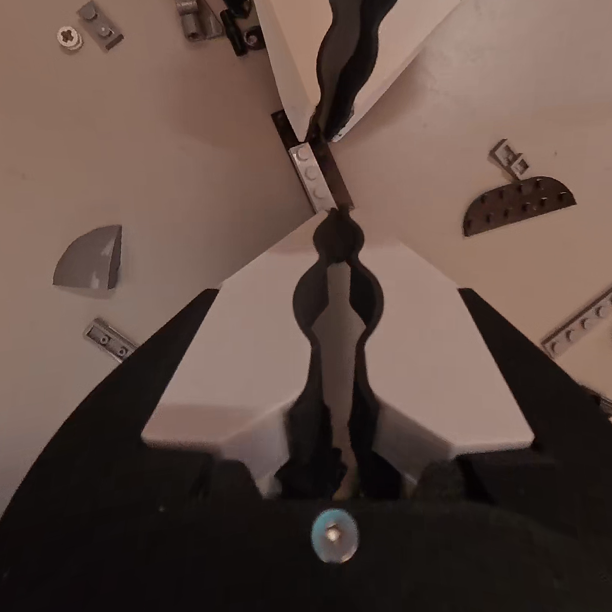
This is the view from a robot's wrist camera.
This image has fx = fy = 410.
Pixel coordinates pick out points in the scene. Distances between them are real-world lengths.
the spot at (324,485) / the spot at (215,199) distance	0.124 m
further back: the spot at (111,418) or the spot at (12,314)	the spot at (12,314)
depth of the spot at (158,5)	0.150 m
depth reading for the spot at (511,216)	0.158 m
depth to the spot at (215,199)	0.164 m
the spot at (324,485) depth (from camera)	0.180 m
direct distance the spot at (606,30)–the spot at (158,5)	0.182 m
